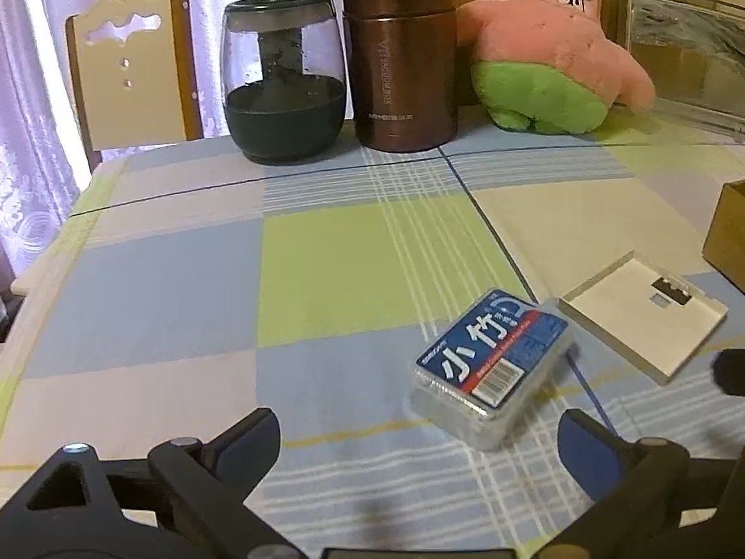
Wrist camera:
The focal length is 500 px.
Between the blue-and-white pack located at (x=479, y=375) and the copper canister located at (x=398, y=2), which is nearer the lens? blue-and-white pack
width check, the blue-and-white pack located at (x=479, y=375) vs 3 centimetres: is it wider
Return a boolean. true
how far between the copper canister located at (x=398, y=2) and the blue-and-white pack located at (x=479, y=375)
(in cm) 34.3
